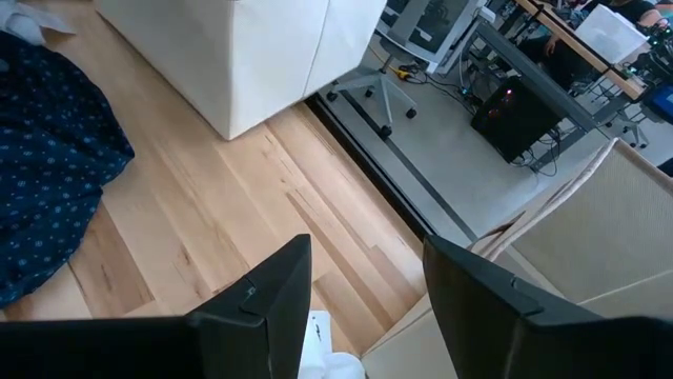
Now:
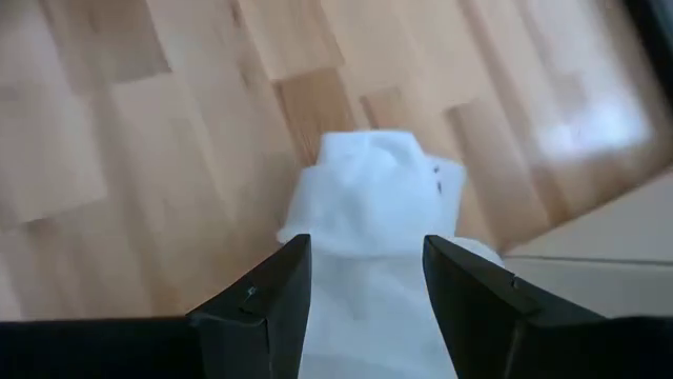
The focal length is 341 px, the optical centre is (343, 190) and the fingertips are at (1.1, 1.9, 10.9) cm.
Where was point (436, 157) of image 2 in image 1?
[312, 310]
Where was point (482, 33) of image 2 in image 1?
[322, 236]
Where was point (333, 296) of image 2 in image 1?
out of view
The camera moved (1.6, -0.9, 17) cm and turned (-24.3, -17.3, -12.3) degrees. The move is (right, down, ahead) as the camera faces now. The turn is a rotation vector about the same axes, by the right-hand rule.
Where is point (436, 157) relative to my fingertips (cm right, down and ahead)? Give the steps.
Match in image 1: (312, 310)
Lens distortion: small
Corrected for the turn = (312, 310) rotated by (24.3, 17.3, 12.3) degrees = (407, 163)
Parallax in x = 407 − 436 = -29 px
Pixels from centre = 407 − 343 = 64 px
Depth = (focal length × move right − pixels from centre × move ahead) ÷ parallax = (341 × 1.6 − 64 × 17) ÷ (-29) = (545.6 − 1088) ÷ (-29) = -542.4 ÷ (-29) = 18.7 cm
Right of the camera = (x − centre x) × depth ÷ focal length = (436 − 343) × 18.7 ÷ 341 = 5.1 cm
Down from the camera = (y − centre y) × depth ÷ focal length = (157 − 190) × 18.7 ÷ 341 = -1.8 cm
From the fingertips = (right, down, depth) − fingertips = (5.1, -1.8, 18.7) − (1.1, 1.9, 10.9) = (4.0, -3.7, 7.8) cm
Between the fingers? no
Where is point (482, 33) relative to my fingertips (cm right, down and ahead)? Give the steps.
Match in image 1: (322, 236)
Lens distortion: small
Corrected for the turn = (322, 236) rotated by (24.3, 17.3, 12.3) degrees = (435, 93)
Parallax in y = 93 − 33 = 60 px
Pixels from centre = 93 − 190 = -97 px
Depth = (focal length × move down − pixels from centre × move ahead) ÷ parallax = (341 × (-0.9) − (-97) × 17) ÷ 60 = (-306.9 − (-1649)) ÷ 60 = 1342.1 ÷ 60 = 22.4 cm
Right of the camera ≈ 9.2 cm
Down from the camera ≈ -10.4 cm
From the fingertips = (right, down, depth) − fingertips = (9.2, -10.4, 22.4) − (1.1, 1.9, 10.9) = (8.1, -12.3, 11.5) cm
Between the fingers? no
